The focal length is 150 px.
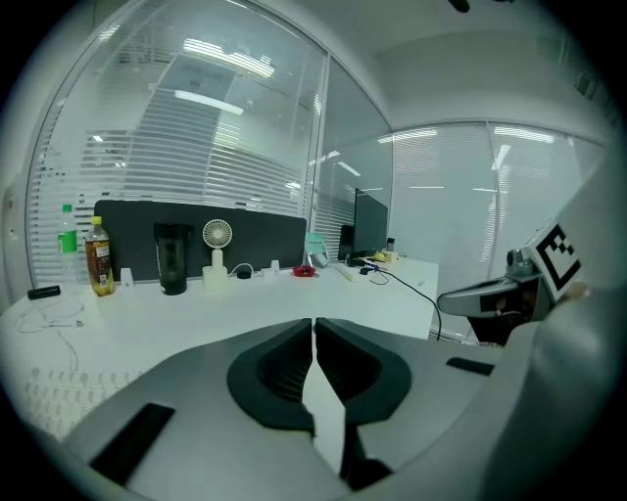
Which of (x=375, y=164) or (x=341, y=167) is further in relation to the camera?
(x=375, y=164)

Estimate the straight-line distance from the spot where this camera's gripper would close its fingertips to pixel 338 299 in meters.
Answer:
0.36

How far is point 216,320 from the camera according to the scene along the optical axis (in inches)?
10.45

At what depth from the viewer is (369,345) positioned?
63 millimetres

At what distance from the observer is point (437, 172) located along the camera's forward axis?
48.78 inches

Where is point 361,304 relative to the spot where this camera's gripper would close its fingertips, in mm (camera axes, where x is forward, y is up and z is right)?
(316, -120, 146)

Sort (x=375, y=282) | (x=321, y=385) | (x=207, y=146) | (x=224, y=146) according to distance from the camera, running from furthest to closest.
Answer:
(x=375, y=282) > (x=224, y=146) > (x=207, y=146) > (x=321, y=385)

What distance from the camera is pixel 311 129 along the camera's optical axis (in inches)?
27.91

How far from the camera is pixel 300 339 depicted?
83mm

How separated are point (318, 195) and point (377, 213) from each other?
53.2cm

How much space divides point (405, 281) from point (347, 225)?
0.49 metres

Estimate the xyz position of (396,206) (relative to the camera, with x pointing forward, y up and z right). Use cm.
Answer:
(157.2, 49.1, 99.5)

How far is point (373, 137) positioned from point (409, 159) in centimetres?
62.9

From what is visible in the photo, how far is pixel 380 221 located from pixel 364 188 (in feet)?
0.99

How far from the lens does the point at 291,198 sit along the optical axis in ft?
2.32

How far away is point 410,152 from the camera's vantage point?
1.41 metres

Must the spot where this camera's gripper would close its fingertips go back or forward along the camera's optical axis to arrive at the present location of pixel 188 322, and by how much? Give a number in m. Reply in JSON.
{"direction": "forward", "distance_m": 0.124}

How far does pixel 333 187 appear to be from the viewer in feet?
2.85

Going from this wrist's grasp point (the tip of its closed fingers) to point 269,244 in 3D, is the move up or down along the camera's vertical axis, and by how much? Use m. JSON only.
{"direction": "up", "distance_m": 0.072}

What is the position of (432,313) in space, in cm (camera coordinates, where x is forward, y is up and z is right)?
(36.6, -20.5, 37.8)

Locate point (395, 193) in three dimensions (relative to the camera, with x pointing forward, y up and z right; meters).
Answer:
(1.568, 0.661, 0.995)

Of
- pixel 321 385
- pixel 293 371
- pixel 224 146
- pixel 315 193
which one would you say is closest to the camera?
pixel 293 371

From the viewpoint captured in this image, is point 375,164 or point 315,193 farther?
point 375,164

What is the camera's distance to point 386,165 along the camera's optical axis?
4.666 ft

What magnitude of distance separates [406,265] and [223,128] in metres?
1.41

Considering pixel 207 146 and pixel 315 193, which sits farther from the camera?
pixel 315 193

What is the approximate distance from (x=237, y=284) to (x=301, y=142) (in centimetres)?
74.6
